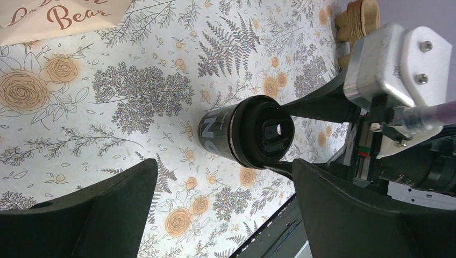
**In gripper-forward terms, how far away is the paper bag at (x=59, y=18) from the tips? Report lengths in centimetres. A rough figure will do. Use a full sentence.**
Looking down the gripper's axis, the fingertips are behind the paper bag at (x=59, y=18) by 14 cm.

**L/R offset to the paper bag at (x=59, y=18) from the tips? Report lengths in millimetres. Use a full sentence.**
The lateral offset of the paper bag at (x=59, y=18) from the gripper fingertips is 163 mm left.

